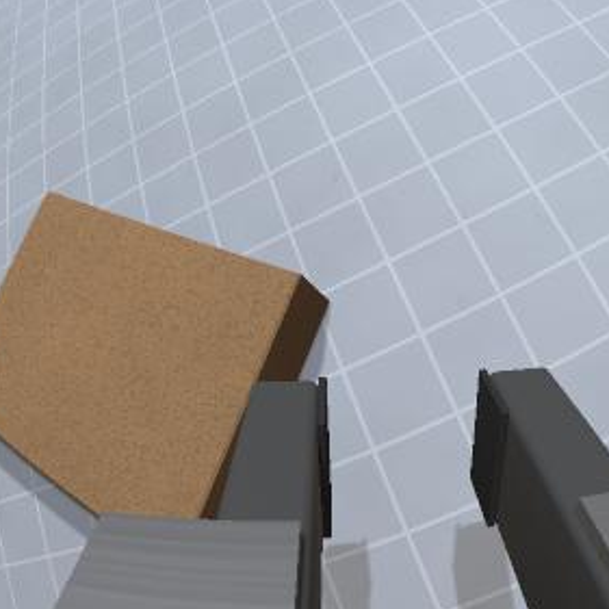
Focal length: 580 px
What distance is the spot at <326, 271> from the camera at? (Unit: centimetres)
18.6 cm

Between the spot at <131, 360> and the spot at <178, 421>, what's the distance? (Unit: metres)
0.026 m

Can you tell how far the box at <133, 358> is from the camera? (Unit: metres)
0.169 m

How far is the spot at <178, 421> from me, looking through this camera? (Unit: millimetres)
158 mm

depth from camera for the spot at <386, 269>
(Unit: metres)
0.178 m

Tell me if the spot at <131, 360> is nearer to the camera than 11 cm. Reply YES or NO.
NO

